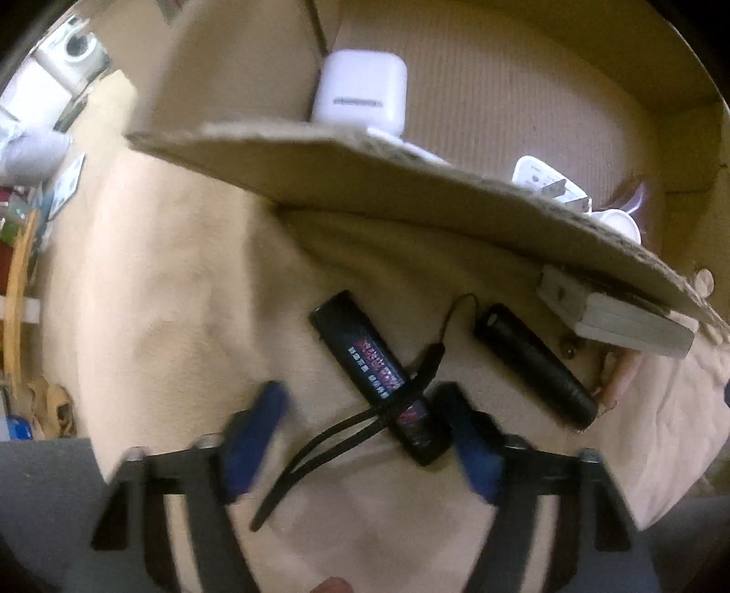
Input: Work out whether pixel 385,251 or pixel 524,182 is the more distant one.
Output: Pixel 385,251
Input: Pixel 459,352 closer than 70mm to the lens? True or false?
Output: False
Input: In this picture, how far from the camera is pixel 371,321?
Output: About 109mm
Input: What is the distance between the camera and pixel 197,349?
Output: About 107mm
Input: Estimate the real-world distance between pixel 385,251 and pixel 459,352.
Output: About 51mm
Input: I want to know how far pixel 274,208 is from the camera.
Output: About 110mm
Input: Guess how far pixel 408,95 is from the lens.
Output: About 111mm
